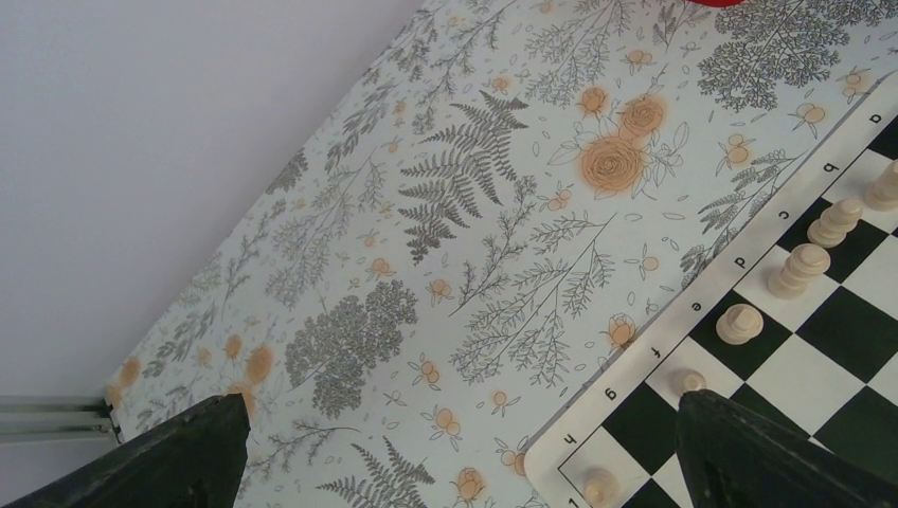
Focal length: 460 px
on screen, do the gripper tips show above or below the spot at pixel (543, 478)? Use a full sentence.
In the picture, the gripper tips are above the spot at pixel (543, 478).
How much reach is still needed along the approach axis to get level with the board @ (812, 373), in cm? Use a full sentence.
For the fingertips to be even with the board, the arm must advance 12.2 centimeters.
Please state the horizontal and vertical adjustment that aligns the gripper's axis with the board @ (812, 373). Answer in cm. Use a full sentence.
The alignment correction needed for the board @ (812, 373) in the gripper's own frame is 18.9 centimeters right and 8.8 centimeters down.
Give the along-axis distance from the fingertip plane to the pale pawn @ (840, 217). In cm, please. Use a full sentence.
The axial distance from the jaws to the pale pawn @ (840, 217) is 14.5 centimeters.
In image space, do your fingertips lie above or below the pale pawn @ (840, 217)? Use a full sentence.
The fingertips appear below the pale pawn @ (840, 217) in the frame.
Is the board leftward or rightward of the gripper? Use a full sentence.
The board is positioned to the gripper's right.
